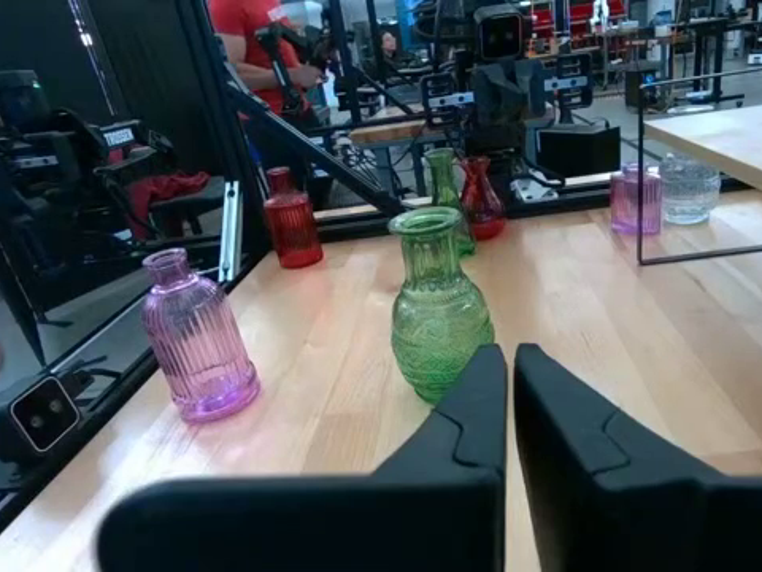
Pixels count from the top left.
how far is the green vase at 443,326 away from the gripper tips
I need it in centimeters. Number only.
22.0
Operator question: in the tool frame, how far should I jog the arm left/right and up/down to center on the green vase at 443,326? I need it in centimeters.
left 1.6 and down 8.4
